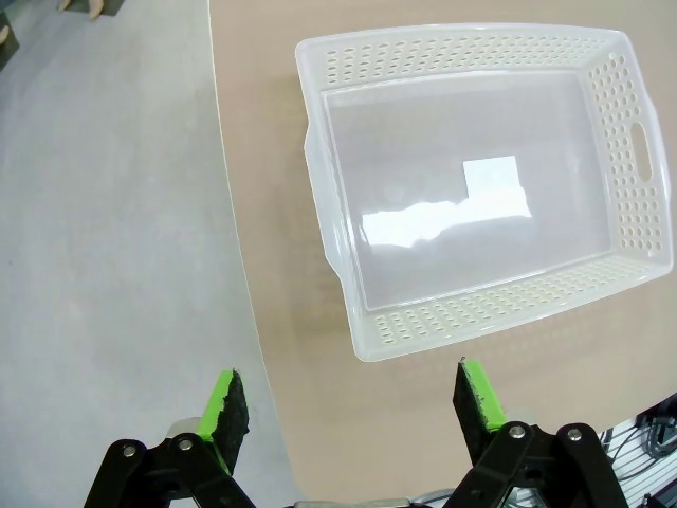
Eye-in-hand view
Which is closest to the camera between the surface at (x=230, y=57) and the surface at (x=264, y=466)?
the surface at (x=230, y=57)
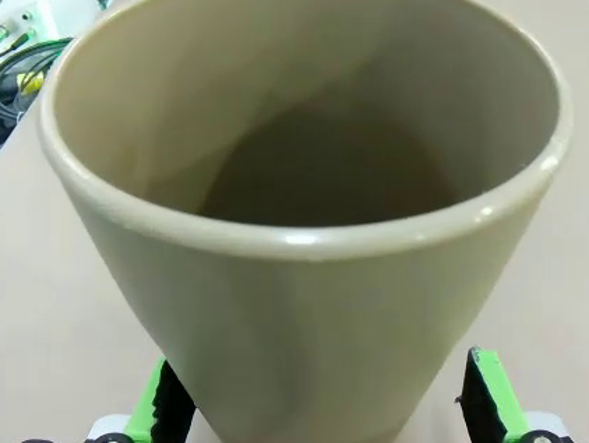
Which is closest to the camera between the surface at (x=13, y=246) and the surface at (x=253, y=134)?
the surface at (x=253, y=134)
